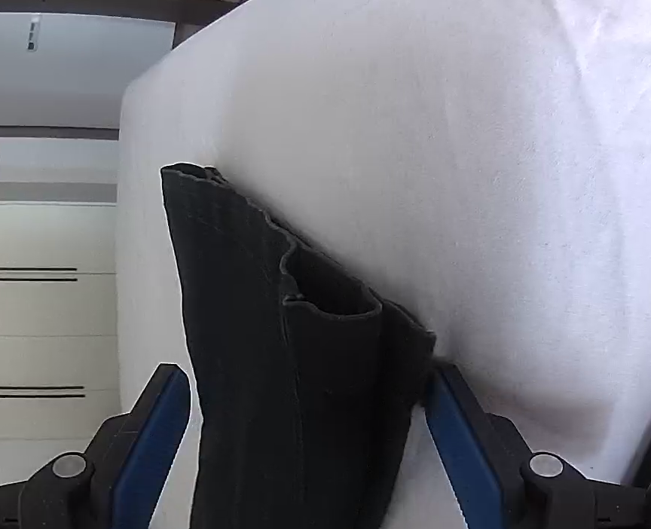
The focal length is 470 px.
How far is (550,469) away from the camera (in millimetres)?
75

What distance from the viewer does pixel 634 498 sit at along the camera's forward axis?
2.65 inches

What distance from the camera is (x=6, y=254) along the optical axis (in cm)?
221.2

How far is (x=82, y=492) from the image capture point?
65mm

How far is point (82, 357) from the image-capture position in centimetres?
260.7

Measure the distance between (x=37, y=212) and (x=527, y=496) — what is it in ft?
9.089

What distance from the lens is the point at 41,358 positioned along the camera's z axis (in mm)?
2472

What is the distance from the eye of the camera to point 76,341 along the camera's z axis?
2.559 m

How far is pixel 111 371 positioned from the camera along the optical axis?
8.949ft

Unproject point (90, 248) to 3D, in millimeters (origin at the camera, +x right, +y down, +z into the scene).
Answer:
(-1359, -93, 2453)

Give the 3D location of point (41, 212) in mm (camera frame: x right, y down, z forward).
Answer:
(-1604, -296, 2270)

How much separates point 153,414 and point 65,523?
37 millimetres

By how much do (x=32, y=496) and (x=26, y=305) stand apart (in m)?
2.876

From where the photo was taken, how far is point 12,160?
2452 millimetres

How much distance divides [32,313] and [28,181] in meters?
0.856

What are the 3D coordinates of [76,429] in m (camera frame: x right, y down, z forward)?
(-1.693, 1.133, 2.706)
